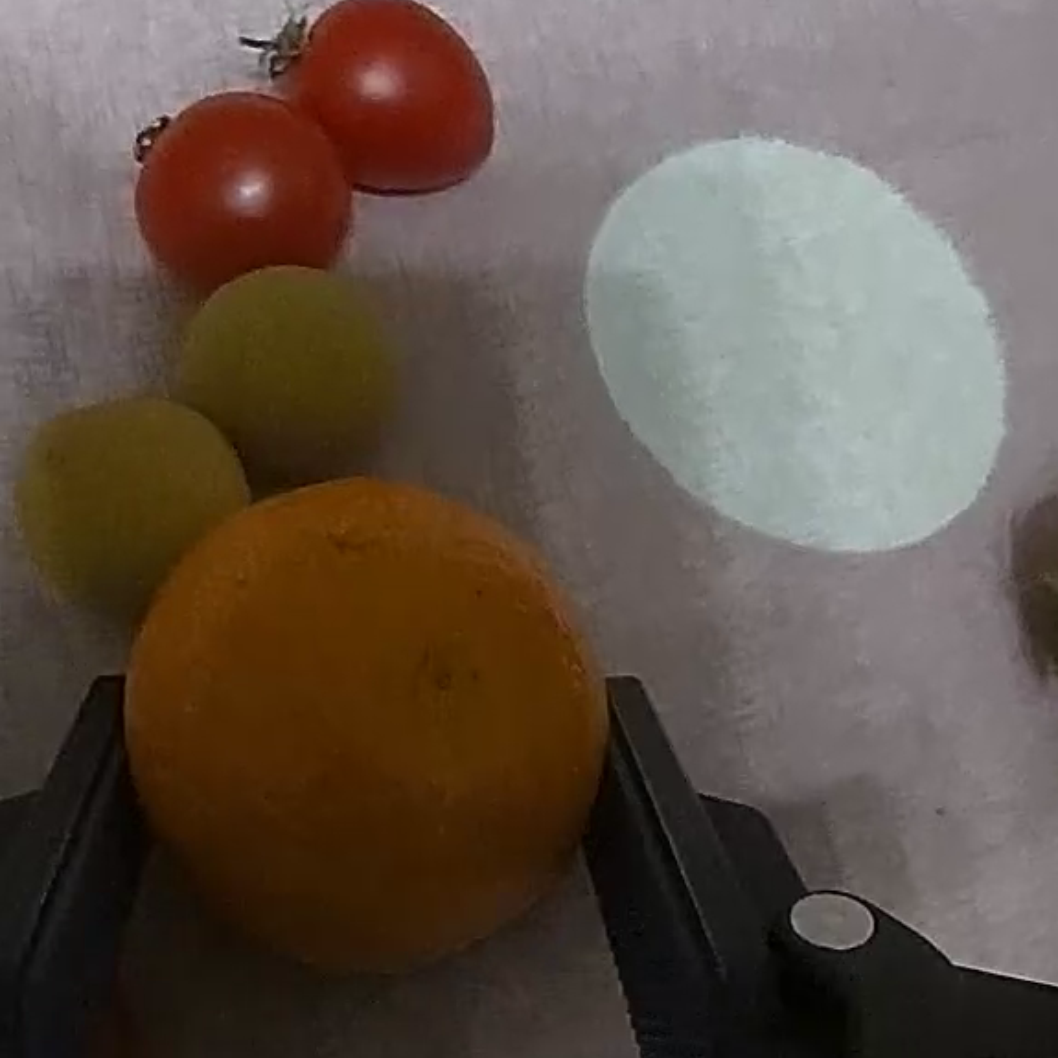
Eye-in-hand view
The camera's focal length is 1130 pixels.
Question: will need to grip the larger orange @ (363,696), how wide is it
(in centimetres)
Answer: about 4.2 cm

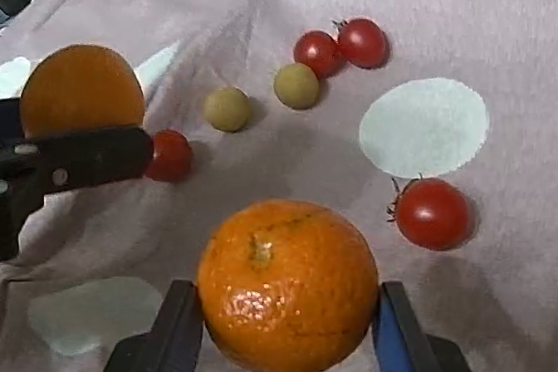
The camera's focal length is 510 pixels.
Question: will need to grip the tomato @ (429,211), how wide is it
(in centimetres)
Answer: about 3.4 cm

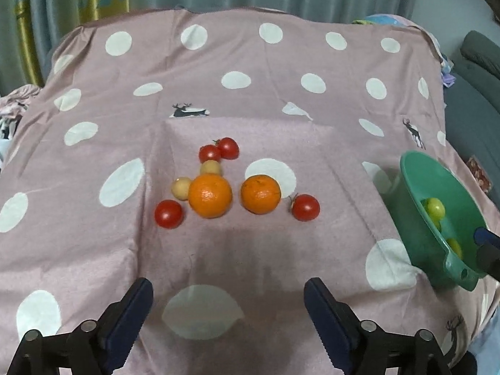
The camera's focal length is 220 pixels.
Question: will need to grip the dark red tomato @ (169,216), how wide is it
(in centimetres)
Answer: about 2.9 cm

